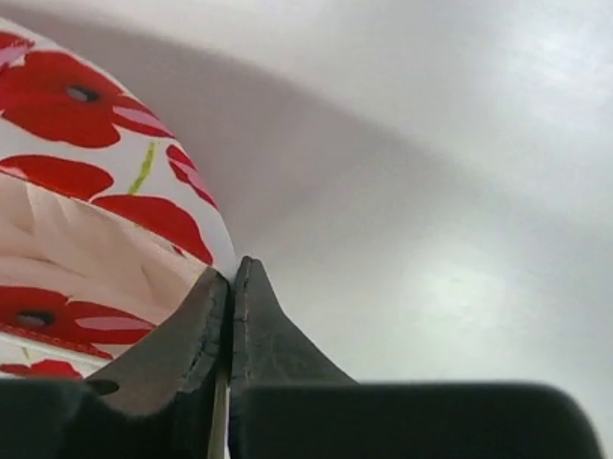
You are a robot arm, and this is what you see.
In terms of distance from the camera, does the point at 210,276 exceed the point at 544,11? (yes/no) no
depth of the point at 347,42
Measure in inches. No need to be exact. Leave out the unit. 11
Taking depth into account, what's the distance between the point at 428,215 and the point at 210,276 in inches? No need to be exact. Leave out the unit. 8
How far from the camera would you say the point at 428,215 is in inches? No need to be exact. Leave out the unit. 12
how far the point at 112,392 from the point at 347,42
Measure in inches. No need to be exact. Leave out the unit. 9
